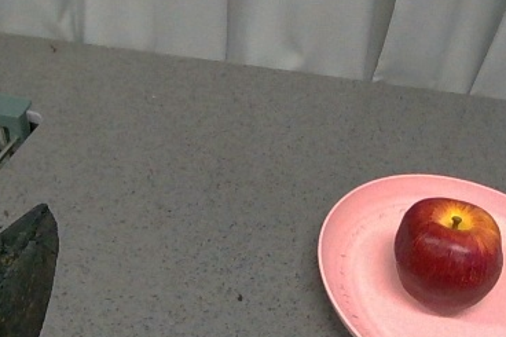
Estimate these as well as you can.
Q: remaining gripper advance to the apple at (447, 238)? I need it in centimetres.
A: 21.7 cm
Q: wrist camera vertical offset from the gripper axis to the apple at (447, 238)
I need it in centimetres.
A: 20.0 cm down
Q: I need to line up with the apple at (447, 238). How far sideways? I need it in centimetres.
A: 14.6 cm to the right
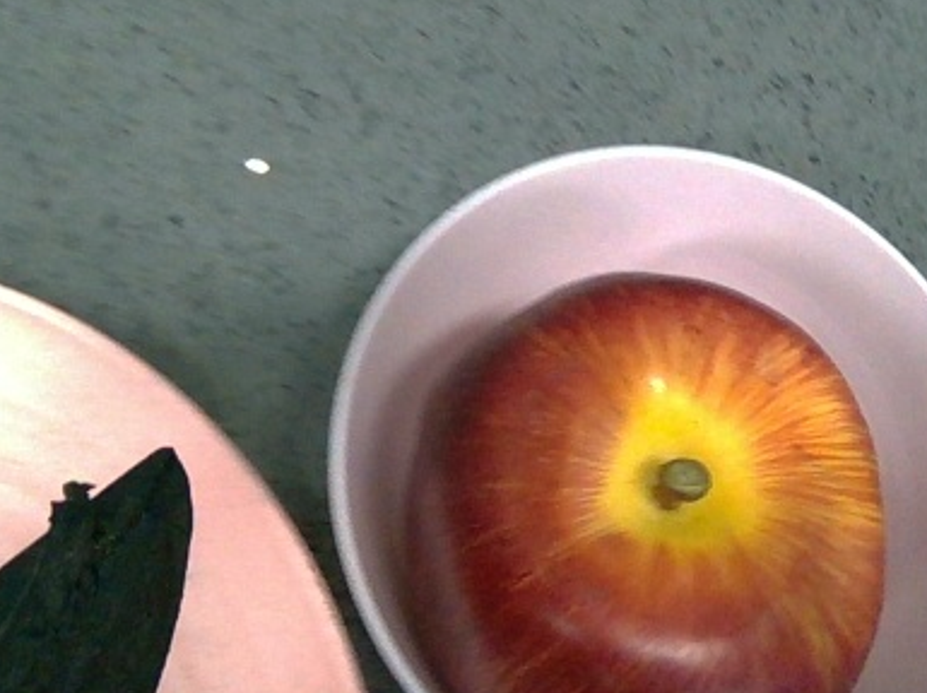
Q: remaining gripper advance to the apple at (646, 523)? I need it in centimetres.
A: 2.2 cm
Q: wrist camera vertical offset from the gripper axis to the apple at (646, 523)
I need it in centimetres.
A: 2.5 cm down
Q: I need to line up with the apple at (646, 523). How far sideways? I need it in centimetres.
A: 1.1 cm to the right
